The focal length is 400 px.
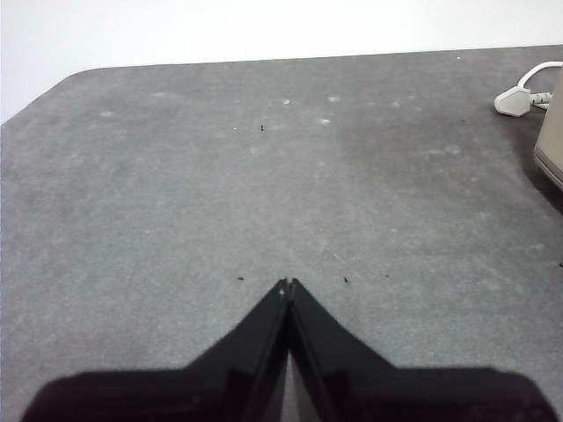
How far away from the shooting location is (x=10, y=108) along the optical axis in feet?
2.458

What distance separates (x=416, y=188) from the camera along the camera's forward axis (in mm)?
362

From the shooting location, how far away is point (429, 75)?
0.598m

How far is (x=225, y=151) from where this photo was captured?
1.440ft

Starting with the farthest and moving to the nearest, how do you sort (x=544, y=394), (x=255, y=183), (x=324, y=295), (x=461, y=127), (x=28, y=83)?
(x=28, y=83), (x=461, y=127), (x=255, y=183), (x=324, y=295), (x=544, y=394)

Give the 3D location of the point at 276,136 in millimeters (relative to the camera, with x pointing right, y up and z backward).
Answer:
(-13, 87, -463)

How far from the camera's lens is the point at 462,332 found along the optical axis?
0.239 m

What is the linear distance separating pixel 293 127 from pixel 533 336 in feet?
1.088

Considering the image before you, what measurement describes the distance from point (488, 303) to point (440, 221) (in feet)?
0.275

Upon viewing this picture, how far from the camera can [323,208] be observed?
1.130 ft

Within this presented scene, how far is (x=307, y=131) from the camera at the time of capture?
469 mm

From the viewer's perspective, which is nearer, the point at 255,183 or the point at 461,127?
the point at 255,183

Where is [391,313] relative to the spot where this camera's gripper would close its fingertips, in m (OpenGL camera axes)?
(0.064, -0.035, -0.129)

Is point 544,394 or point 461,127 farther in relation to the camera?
point 461,127

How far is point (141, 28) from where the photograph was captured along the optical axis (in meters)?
0.683

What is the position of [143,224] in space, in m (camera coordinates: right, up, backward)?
(-0.123, -0.011, -0.340)

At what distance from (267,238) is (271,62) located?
470 millimetres

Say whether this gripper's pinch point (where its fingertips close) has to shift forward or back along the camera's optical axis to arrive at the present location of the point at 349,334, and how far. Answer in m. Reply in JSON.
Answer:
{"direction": "back", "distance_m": 0.030}

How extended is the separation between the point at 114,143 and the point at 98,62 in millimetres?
336

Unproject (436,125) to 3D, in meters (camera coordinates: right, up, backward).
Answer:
(0.172, 0.100, -0.464)

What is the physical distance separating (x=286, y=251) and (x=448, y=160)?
203 millimetres

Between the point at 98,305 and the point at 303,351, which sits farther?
the point at 98,305

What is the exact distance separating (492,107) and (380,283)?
0.341 m

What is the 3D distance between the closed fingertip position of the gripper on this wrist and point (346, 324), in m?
0.135

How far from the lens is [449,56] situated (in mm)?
662

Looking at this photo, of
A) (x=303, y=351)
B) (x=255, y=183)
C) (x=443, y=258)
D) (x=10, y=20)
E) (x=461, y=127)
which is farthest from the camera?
(x=10, y=20)

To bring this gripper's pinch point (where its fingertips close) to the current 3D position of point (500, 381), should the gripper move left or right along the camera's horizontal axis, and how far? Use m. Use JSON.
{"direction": "right", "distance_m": 0.028}
